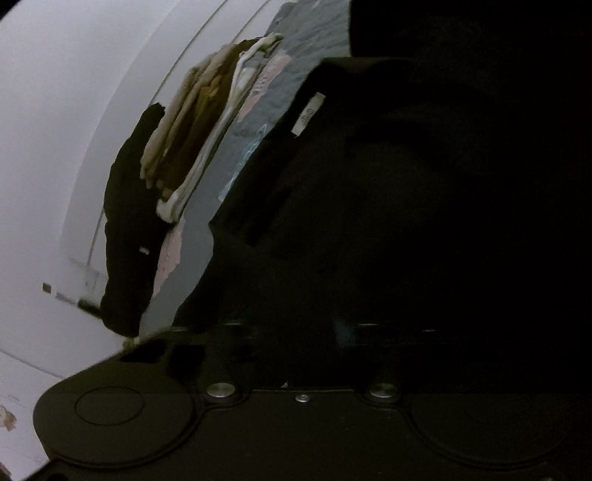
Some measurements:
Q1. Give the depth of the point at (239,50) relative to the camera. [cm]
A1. approximately 76 centimetres

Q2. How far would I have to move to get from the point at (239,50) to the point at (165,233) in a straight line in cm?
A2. approximately 67 centimetres

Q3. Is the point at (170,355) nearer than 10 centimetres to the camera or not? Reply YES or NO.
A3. YES

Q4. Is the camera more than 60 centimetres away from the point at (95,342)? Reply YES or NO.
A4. YES

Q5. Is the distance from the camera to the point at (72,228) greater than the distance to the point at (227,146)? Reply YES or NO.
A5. YES

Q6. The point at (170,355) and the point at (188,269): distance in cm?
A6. approximately 46 centimetres

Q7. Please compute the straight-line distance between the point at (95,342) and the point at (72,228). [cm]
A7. approximately 77 centimetres

